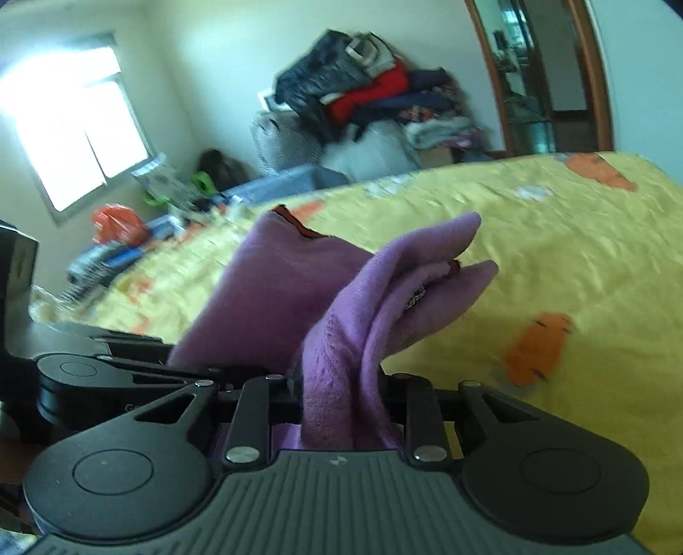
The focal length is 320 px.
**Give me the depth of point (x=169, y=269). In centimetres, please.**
67.8

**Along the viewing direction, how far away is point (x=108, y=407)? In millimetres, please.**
92

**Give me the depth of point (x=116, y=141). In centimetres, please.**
194.9

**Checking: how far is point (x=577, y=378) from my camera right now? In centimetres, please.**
16.9

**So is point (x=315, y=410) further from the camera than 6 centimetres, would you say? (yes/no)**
Yes.

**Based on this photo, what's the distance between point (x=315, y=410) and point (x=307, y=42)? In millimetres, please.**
2597

